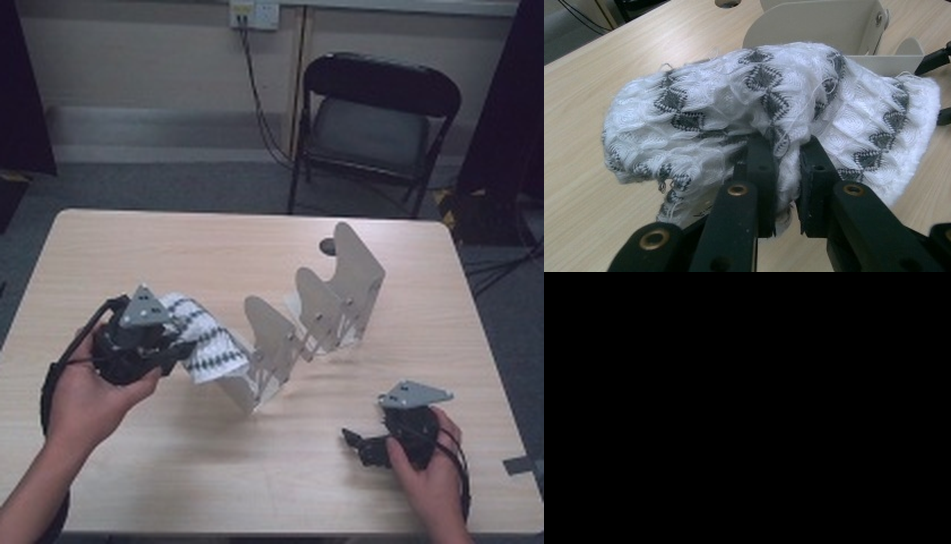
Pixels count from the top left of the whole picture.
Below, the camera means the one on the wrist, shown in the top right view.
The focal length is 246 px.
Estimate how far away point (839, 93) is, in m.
0.105
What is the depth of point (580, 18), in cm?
126.5
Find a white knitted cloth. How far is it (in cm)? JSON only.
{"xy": [771, 108], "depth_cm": 8.5}
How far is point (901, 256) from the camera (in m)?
0.047
